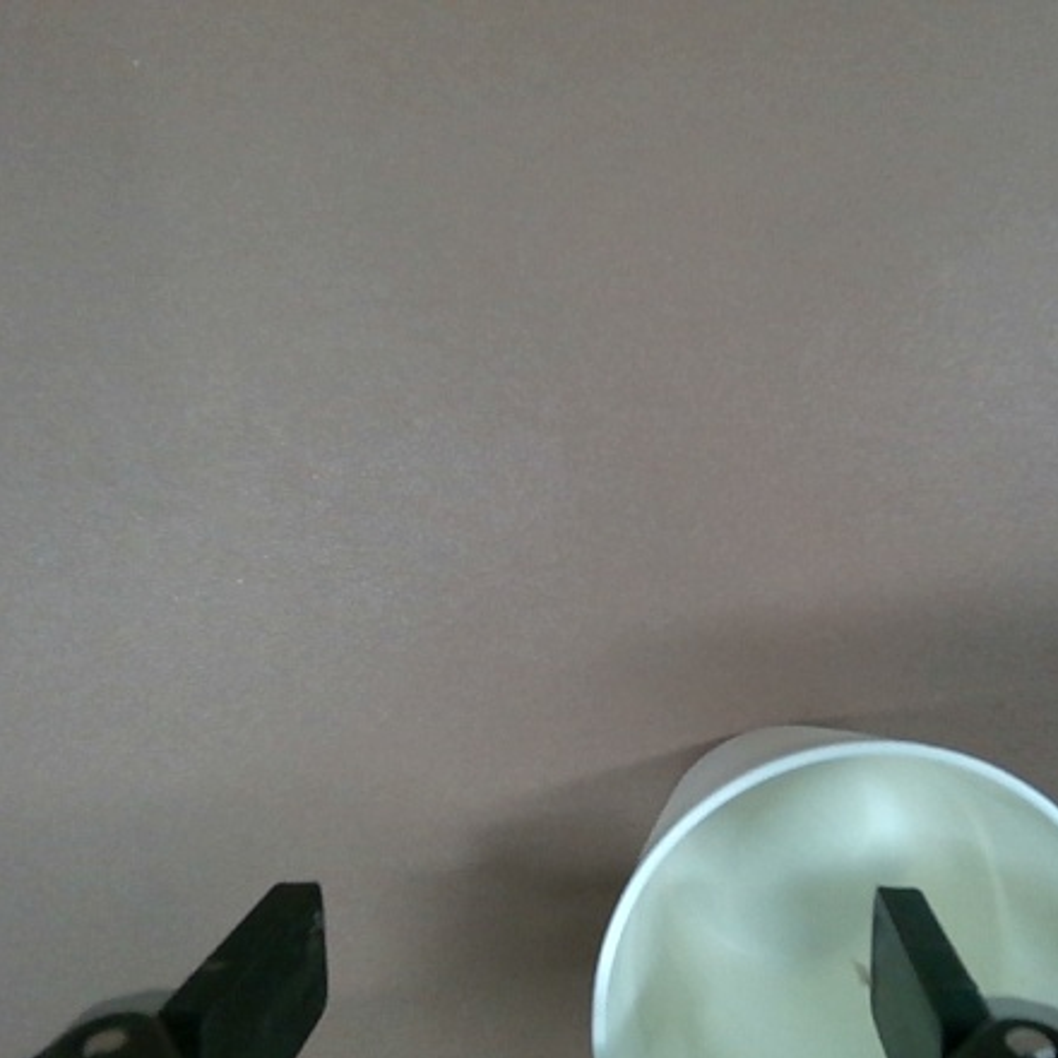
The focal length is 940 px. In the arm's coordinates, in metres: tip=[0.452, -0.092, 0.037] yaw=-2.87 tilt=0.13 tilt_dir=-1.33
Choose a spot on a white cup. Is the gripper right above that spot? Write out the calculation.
White cup: at (732, 1023)
Going straight down, the gripper lands at: (598, 940)
Gap right in the image ≈ 0.025 m
Gap up in the image ≈ -0.027 m
Image right, in the arm's axes = (cos(yaw), sin(yaw)) = (cos(-2.87), sin(-2.87)) = (-0.963, -0.268)
Image up, in the arm's axes = (-sin(yaw), cos(yaw)) = (0.268, -0.963)
Move = gap right * image right + gap up * image up = 0.025 * (-0.963, -0.268) + (-0.027) * (0.268, -0.963) = (-0.031, 0.019) m
Target = tip + move = (0.452, -0.092) + (-0.031, 0.019) = (0.421, -0.073) m
Distance to move = sqrt((-0.031)^2 + 0.019^2) = 0.036 m
Lined up (within 0.02 m)? 0.036 >= 0.02, so no
